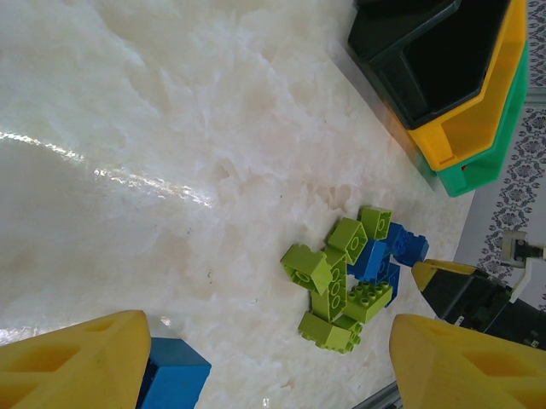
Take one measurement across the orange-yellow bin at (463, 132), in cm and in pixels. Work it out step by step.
True size ≈ 17.9 cm
Opposite edges: (429, 164), (524, 44)
Apparent size = √((524 - 429)² + (164 - 44)²) = 153 px
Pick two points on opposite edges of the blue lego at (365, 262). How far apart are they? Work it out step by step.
True size ≈ 4.2 cm
Opposite edges: (360, 280), (372, 240)
Apparent size = √((372 - 360)² + (280 - 240)²) = 42 px
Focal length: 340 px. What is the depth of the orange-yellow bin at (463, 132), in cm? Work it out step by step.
Depth = focal length × true size / apparent size = 340 × 17.9 / 153 = 39.8 cm
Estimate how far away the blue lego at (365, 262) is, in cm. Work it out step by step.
Depth = focal length × true size / apparent size = 340 × 4.2 / 42 = 34.0 cm
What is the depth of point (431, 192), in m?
0.523
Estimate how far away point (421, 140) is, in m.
0.352
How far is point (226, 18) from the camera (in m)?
0.184
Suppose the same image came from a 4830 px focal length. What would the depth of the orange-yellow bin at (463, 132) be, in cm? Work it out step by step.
Depth = focal length × true size / apparent size = 4830 × 17.9 / 153 = 565.1 cm
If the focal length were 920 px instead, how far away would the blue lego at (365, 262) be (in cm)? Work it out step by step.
Depth = focal length × true size / apparent size = 920 × 4.2 / 42 = 92.0 cm
